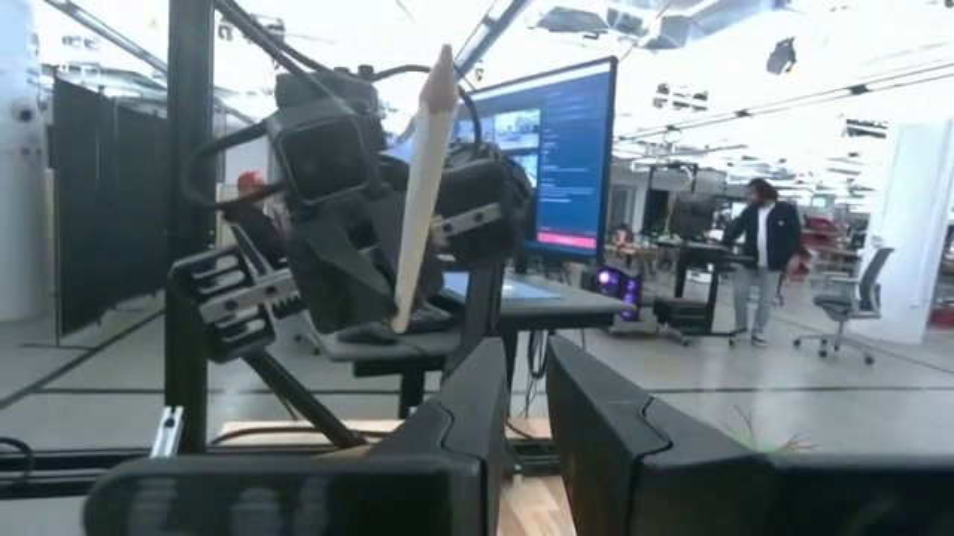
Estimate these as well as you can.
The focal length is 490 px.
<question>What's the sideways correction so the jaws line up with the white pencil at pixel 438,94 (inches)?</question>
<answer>0.7 in left</answer>
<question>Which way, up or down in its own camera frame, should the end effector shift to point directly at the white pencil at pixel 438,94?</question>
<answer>up</answer>
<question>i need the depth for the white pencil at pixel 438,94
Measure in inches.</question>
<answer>3.3 in</answer>
